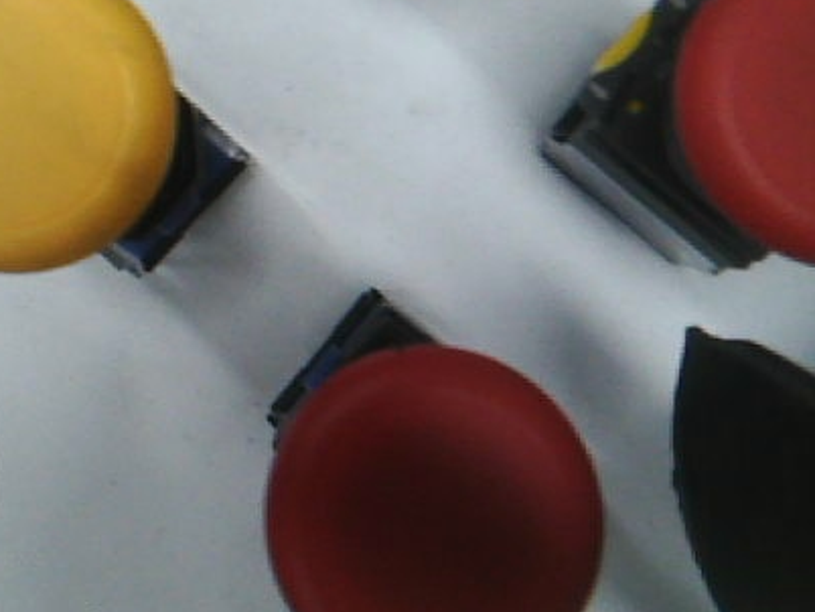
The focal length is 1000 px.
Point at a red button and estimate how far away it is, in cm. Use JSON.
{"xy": [434, 515], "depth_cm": 11.4}
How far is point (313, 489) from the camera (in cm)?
11.5
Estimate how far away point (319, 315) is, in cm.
19.0
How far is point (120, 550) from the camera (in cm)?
18.8
